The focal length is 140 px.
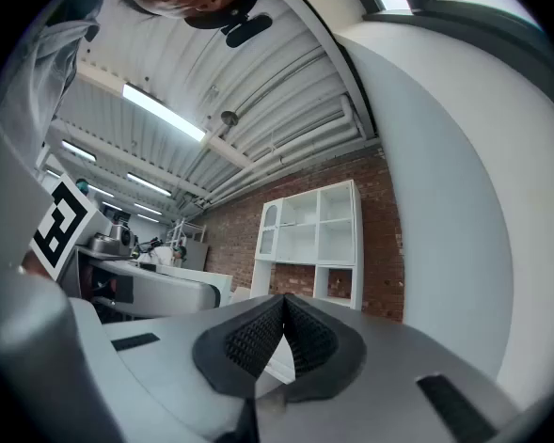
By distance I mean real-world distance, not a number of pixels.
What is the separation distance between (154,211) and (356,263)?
6.164 m

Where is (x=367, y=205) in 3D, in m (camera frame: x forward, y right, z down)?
(1.133, 0.810, -0.143)

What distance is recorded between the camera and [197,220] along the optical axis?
165.57 inches

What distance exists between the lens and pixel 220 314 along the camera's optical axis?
7.1cm

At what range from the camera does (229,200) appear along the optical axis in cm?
309.8

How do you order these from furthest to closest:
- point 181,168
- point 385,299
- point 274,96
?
point 181,168 → point 274,96 → point 385,299

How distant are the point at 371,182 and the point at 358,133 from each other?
544 millimetres

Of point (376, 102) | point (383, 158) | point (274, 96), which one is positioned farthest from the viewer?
point (274, 96)

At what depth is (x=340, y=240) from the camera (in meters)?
1.131

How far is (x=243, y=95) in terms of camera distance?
4.286 ft

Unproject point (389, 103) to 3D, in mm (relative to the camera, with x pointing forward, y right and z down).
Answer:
(392, 473, -505)

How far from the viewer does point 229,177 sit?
9.341ft

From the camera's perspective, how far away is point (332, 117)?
1376 mm

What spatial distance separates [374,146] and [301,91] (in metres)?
1.006

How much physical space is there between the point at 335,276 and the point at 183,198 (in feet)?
13.894

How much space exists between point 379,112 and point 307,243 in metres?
1.243

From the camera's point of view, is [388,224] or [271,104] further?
[271,104]

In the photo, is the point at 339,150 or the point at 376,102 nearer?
the point at 376,102

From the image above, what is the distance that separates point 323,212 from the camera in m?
1.136

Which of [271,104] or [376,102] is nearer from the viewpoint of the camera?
[376,102]

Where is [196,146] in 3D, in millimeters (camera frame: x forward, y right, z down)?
(2114, -1403, -1278)

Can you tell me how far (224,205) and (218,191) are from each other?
594 mm

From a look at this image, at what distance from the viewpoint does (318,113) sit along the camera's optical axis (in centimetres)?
139.3
